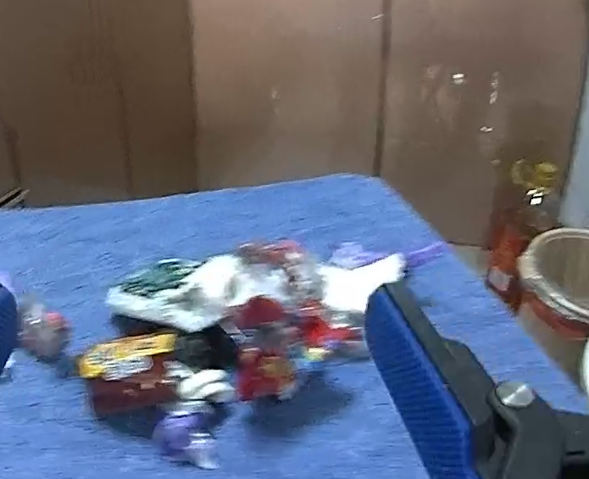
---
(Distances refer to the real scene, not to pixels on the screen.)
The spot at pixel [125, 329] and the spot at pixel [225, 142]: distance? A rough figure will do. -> Straight line: 35 in.
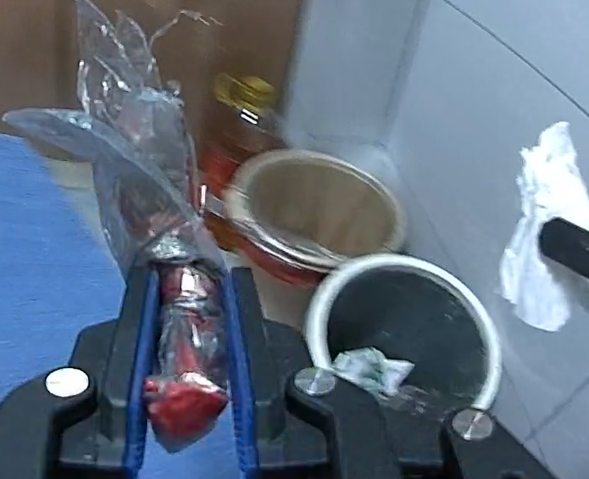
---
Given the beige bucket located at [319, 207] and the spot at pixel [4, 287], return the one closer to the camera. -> I'd say the spot at pixel [4, 287].
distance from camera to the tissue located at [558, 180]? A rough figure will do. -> The camera is 9 in from the tissue located at [558, 180].
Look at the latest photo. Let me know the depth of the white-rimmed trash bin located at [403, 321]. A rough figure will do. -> About 29 in from the camera.
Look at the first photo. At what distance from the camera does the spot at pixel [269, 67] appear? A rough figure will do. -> Close to 44 in.
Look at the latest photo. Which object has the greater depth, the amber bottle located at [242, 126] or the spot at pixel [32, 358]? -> The amber bottle located at [242, 126].
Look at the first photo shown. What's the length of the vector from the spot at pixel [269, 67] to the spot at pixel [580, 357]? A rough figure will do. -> ~34 in
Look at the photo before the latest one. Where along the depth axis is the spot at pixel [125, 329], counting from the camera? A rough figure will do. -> Approximately 16 in.
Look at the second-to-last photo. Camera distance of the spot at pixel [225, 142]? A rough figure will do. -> Estimated at 49 in.
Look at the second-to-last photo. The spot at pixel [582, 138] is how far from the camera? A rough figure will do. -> It's 39 in away.
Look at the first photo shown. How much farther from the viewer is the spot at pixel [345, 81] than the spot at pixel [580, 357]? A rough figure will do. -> Depth difference is 13 in.
